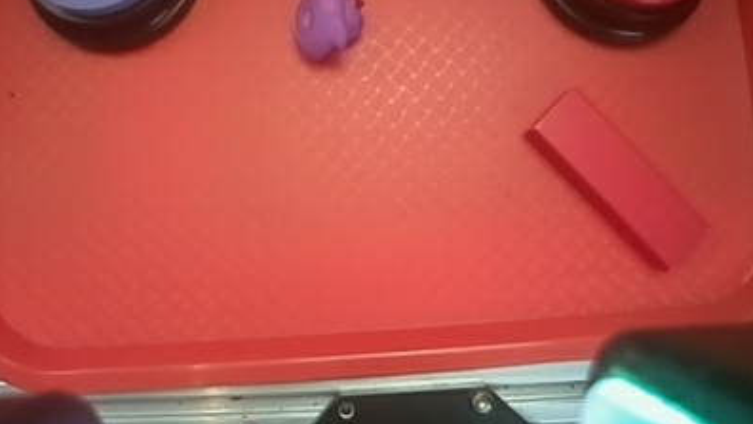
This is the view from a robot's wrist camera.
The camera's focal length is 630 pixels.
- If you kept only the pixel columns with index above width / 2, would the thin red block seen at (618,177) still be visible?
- Yes
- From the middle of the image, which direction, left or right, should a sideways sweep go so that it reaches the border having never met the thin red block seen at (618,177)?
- Left
